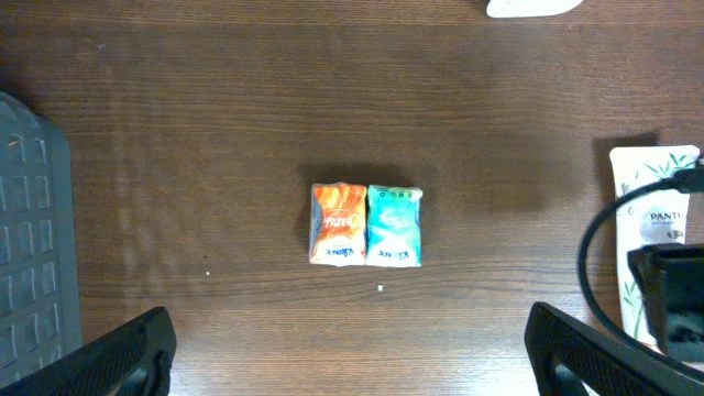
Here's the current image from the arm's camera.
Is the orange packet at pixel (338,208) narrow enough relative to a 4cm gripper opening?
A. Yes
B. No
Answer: B
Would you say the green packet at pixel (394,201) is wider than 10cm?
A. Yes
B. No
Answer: B
